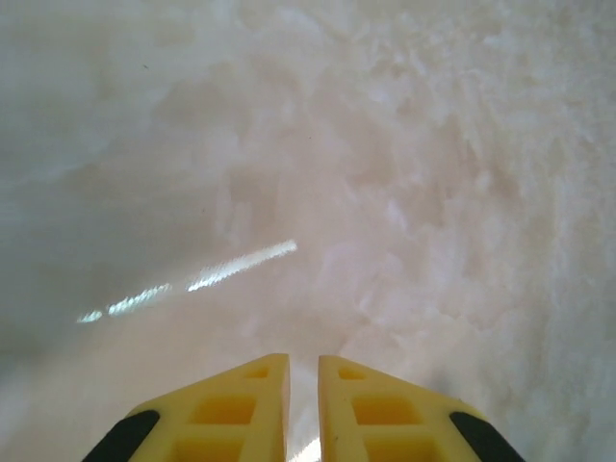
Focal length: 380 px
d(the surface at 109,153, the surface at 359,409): 3.8 inches
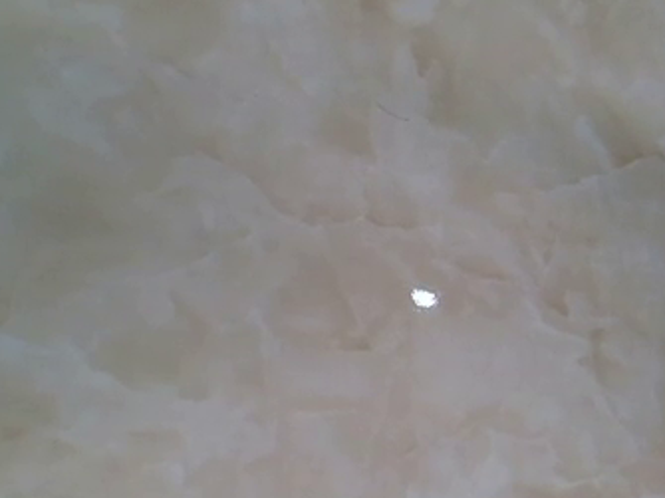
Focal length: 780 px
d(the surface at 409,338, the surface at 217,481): 3.2 inches
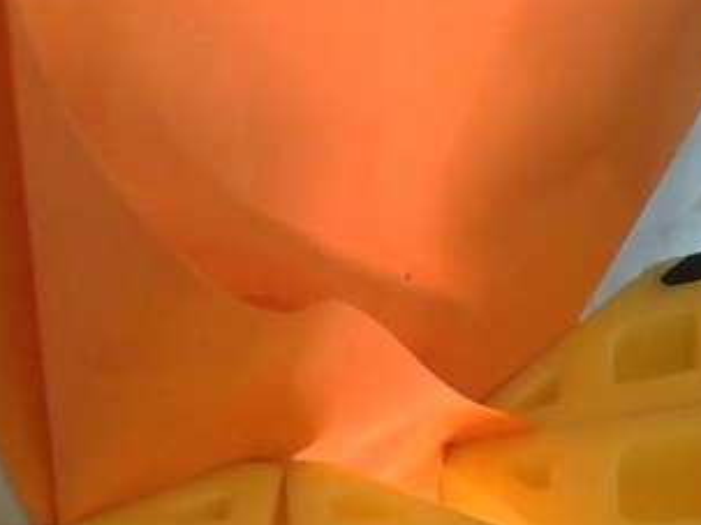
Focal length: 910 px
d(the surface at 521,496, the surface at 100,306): 1.8 inches
